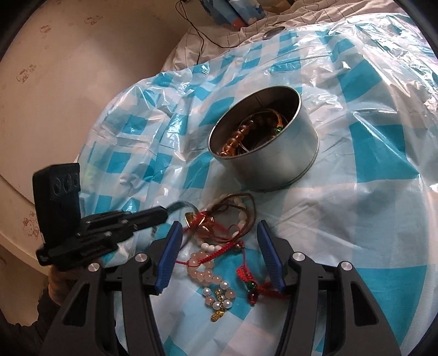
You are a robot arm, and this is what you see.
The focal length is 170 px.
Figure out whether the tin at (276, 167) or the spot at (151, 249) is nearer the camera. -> spot at (151, 249)
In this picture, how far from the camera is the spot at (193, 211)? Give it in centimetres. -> 19.9
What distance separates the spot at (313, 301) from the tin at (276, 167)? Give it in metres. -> 0.096
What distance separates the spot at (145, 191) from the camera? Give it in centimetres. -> 31.8
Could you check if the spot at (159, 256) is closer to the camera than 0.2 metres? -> yes
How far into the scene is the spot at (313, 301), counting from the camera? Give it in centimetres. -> 4.6
